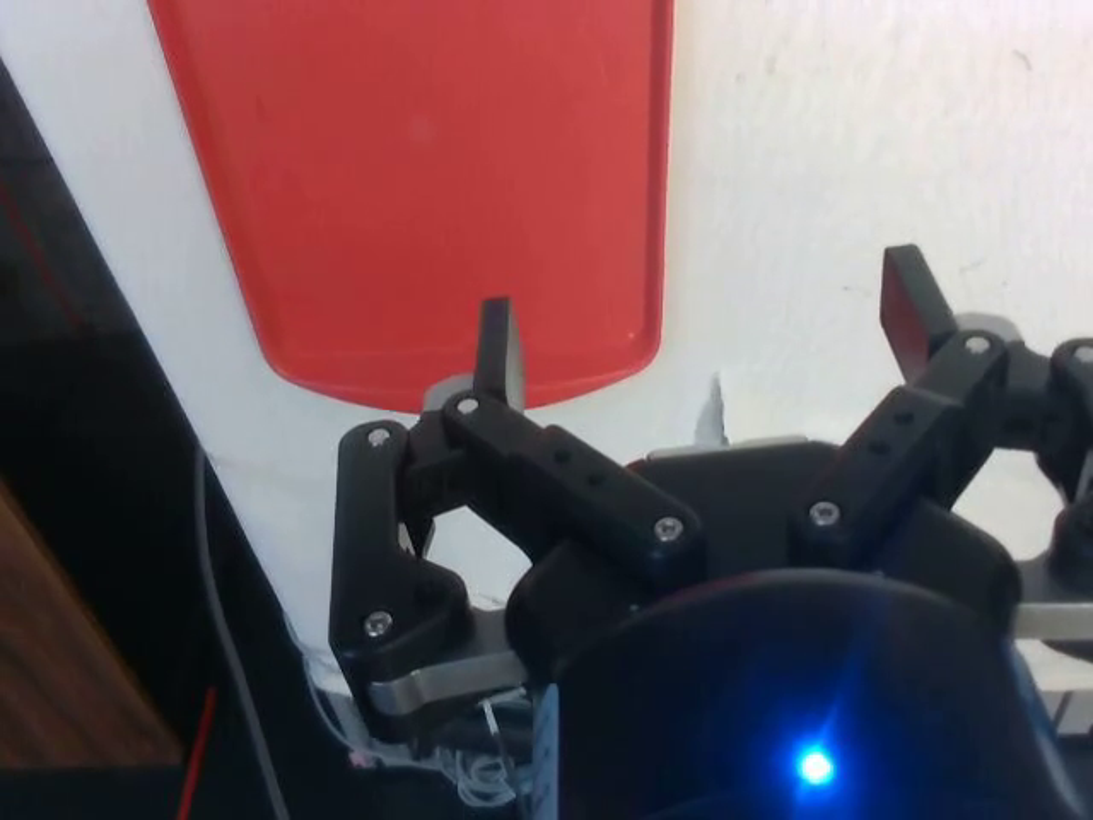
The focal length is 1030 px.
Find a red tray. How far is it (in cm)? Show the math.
Location: (415, 161)
Edge pixels: (214, 205), (663, 205)
Size in pixels = 663 − 214 = 449 px
Actual size ≈ 25.8 cm
Distance = focal length × actual size ÷ size in pixels = 1030 × 25.8 ÷ 449 = 59.2 cm
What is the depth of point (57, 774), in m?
1.165
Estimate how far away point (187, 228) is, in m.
0.630
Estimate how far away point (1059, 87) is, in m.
0.561
